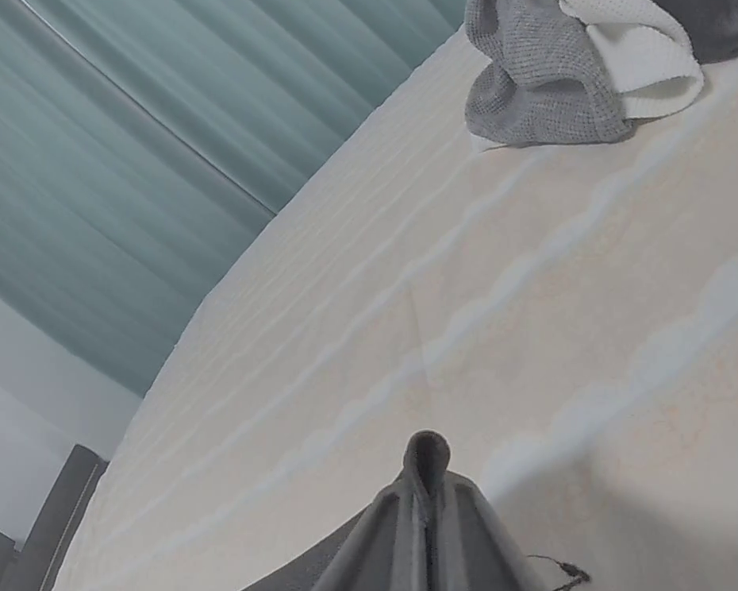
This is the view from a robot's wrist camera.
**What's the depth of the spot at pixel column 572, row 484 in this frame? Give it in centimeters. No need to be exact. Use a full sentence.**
The spot at pixel column 572, row 484 appears at a camera distance of 10cm.

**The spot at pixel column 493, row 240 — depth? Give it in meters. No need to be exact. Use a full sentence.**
From the viewpoint of this photo, the spot at pixel column 493, row 240 is 0.20m away.

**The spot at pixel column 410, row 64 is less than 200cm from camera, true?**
Yes

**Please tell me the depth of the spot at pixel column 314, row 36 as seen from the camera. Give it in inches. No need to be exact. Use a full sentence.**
The camera is separated from the spot at pixel column 314, row 36 by 50in.

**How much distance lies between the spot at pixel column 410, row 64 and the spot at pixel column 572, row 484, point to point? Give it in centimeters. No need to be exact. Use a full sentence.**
The distance separating the spot at pixel column 410, row 64 and the spot at pixel column 572, row 484 is roughly 148cm.

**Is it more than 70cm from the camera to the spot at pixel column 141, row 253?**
Yes

